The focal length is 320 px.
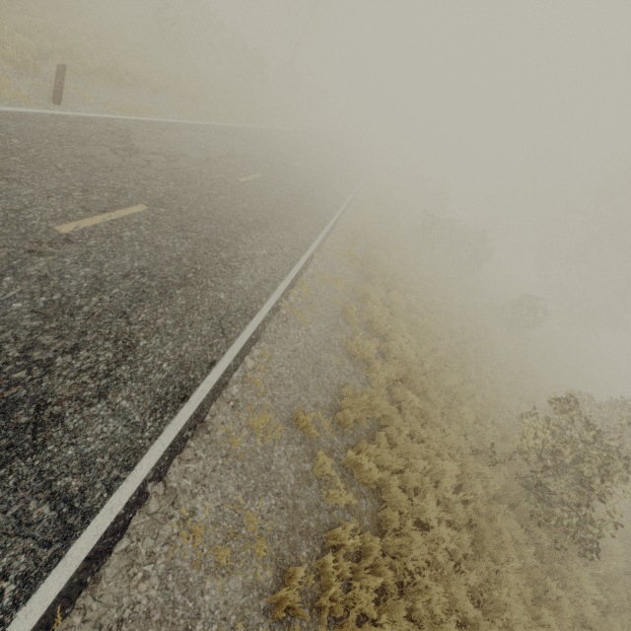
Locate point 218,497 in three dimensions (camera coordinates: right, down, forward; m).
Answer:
(-1.33, 2.50, 4.33)

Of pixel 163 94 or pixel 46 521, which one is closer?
pixel 46 521

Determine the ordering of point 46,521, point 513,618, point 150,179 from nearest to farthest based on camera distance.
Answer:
1. point 46,521
2. point 513,618
3. point 150,179

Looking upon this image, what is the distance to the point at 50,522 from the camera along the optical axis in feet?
10.3

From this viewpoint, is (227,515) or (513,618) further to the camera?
(513,618)

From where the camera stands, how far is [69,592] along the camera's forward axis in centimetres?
296

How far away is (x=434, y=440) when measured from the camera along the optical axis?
806 centimetres

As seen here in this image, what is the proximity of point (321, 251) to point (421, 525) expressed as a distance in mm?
9179

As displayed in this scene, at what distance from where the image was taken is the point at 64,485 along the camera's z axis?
11.0 feet

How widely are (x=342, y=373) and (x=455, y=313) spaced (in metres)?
11.3

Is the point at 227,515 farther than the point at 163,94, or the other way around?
the point at 163,94

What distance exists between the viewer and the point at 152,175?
27.8 feet

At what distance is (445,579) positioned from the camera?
5.36m

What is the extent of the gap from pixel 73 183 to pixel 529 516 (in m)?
12.5

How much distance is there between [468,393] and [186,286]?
9.56 metres

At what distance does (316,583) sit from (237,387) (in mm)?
3084

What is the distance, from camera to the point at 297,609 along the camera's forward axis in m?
3.75

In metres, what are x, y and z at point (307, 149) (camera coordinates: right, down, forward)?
(-0.62, -12.32, 23.39)

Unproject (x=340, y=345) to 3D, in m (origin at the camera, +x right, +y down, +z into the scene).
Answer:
(0.69, 0.82, 8.64)

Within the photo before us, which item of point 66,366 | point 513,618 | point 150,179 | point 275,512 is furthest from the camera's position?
point 150,179

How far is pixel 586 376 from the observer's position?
26.8 metres

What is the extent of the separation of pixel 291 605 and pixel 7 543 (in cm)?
304

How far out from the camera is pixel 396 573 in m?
5.16
